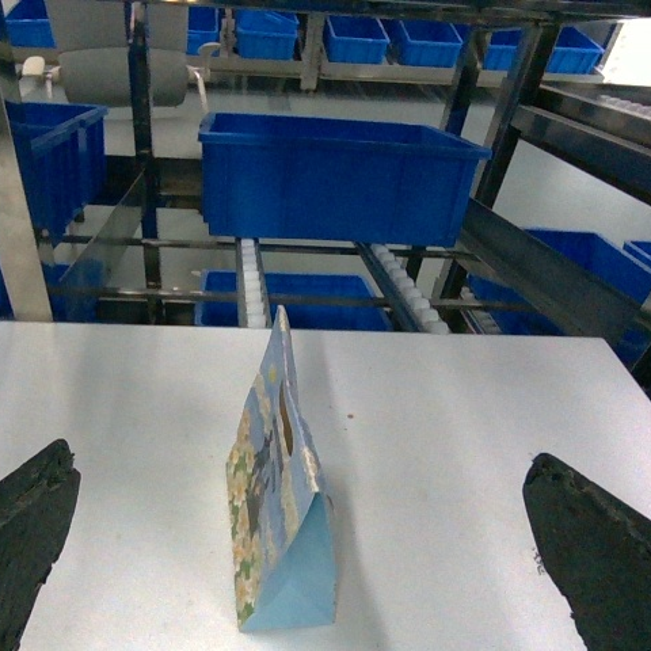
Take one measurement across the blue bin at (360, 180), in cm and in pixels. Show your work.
Actual size ≈ 44.2 cm
Edge pixels: (203, 173), (470, 185)
Size in pixels = √((470 - 203)² + (185 - 173)²) = 267 px
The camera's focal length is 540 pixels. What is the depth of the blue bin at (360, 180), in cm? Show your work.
Depth = focal length · actual size / size in pixels = 540 · 44.2 / 267 = 89.4 cm
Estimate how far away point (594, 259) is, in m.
1.420
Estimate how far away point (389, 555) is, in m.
0.360
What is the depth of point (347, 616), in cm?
32.6
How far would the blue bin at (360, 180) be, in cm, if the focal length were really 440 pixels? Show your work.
Depth = focal length · actual size / size in pixels = 440 · 44.2 / 267 = 72.8 cm
